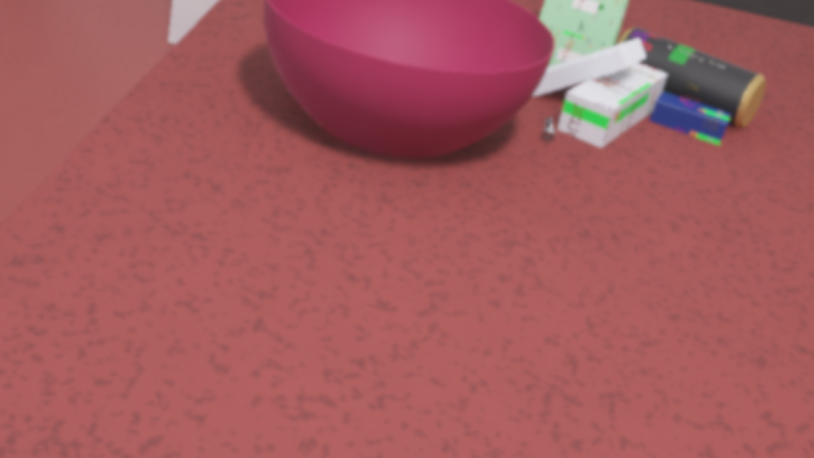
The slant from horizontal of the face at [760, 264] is 0°.
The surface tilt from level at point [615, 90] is 0°.
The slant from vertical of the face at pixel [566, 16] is 12°.
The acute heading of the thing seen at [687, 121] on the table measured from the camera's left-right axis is 24°.
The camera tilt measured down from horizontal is 30°.
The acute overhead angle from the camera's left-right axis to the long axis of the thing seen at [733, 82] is 36°.
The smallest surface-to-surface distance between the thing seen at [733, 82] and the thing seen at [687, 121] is 0.7 cm.
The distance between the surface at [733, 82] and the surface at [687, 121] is 6.0 cm.
